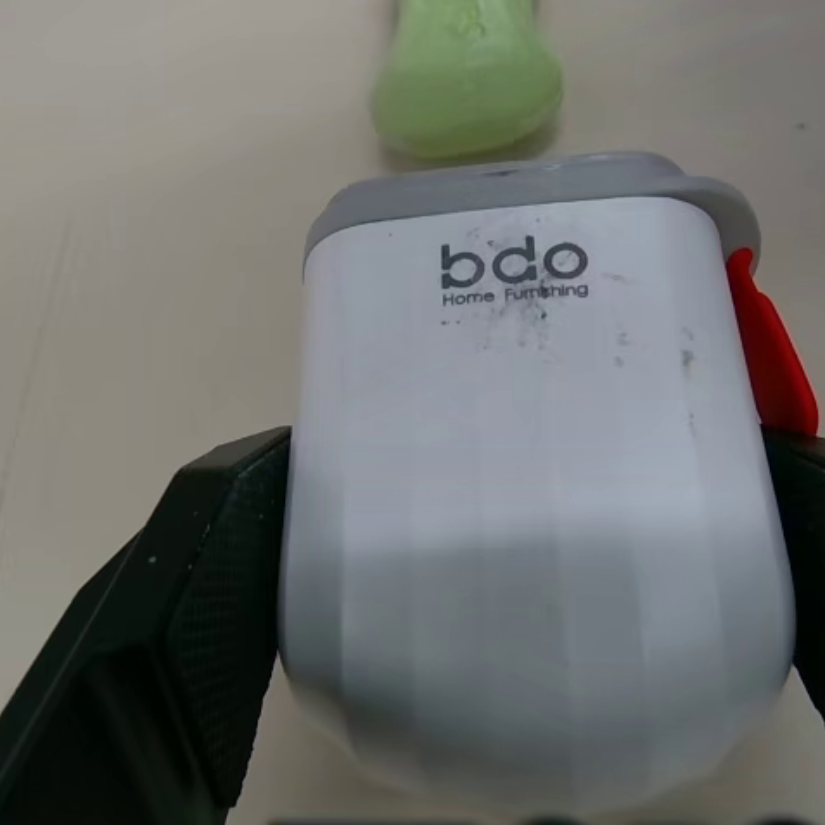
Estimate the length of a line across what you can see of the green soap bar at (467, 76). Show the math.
Actual size ~ 4.9 cm
Edge pixels: (381, 76), (561, 76)
Size in the image = 561 - 381 = 180 px
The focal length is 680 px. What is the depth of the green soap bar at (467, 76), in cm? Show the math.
Distance from the camera = focal length * actual size / size in the image = 680 * 4.9 / 180 = 18.5 cm
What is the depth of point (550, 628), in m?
0.070
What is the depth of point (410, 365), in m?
0.087
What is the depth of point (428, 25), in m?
0.180
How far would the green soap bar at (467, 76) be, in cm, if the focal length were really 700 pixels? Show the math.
Distance from the camera = focal length * actual size / size in the image = 700 * 4.9 / 180 = 19.1 cm
